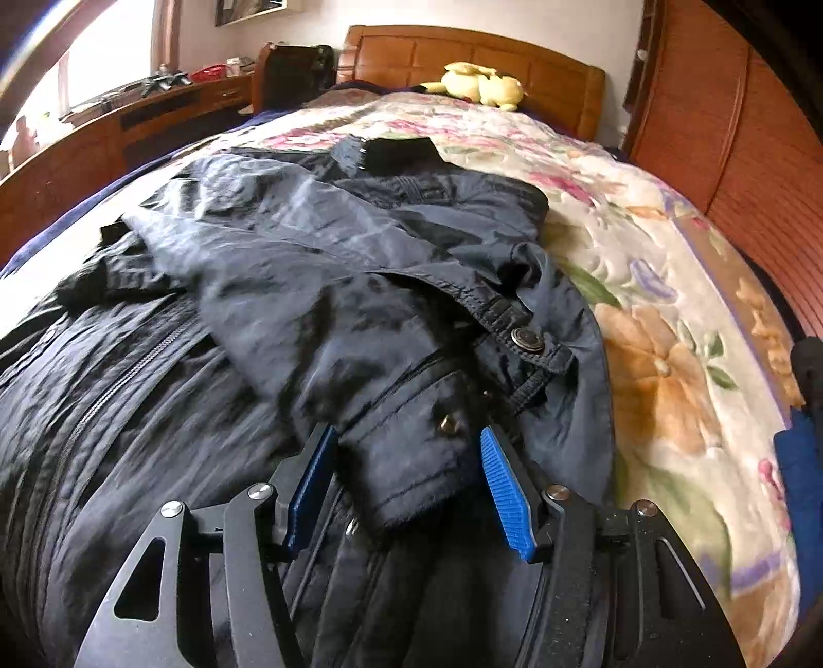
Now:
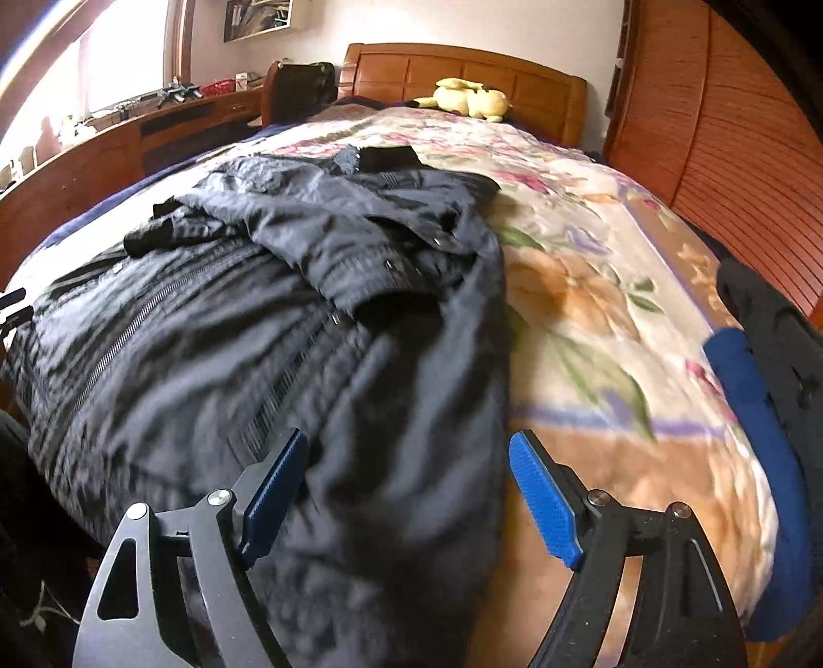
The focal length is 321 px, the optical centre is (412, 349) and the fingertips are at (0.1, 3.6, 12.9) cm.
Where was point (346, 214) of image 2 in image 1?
[351, 270]
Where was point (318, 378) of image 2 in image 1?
out of view
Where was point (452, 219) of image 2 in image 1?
[521, 274]
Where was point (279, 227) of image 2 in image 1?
[237, 303]
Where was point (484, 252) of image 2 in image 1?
[582, 351]
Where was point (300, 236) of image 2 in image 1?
[273, 337]
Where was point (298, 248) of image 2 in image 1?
[271, 373]
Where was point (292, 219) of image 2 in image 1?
[257, 289]
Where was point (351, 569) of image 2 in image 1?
out of view
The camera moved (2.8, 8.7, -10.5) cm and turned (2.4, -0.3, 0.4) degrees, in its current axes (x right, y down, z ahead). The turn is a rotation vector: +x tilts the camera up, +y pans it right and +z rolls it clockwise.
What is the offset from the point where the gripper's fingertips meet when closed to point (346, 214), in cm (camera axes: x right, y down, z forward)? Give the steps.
In image 1: (351, 270)
Lens distortion: too large to triangulate
Depth ≈ 26.4 cm
Right of the camera ≈ -5.8 cm
Down from the camera ≈ -12.0 cm
Offset = (right, down, depth) - fingertips = (-5.8, -12.0, 26.4) - (0.1, 3.6, 12.9) = (-5.9, -15.6, 13.5) cm
Between the fingers? no
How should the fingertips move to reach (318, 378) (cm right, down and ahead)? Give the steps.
In image 1: out of view, so can't triangulate
Depth ≈ 16.1 cm
Right of the camera ≈ -4.9 cm
Down from the camera ≈ 1.5 cm
Offset = (right, down, depth) - fingertips = (-4.9, 1.5, 16.1) - (0.1, 3.6, 12.9) = (-5.0, -2.1, 3.2) cm
Between the fingers? no
